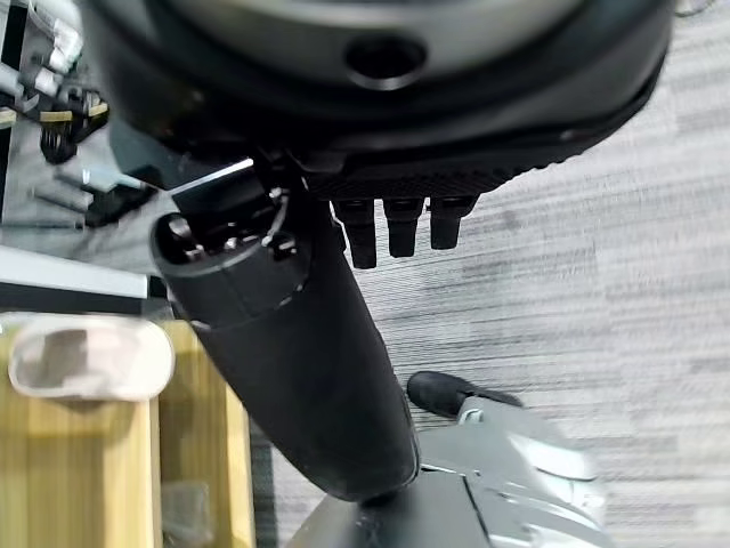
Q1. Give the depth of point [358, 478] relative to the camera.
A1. Maybe 9.7 cm.

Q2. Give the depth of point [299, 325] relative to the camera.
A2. Maybe 6.6 cm.

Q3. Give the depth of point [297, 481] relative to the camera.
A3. Maybe 62.7 cm.

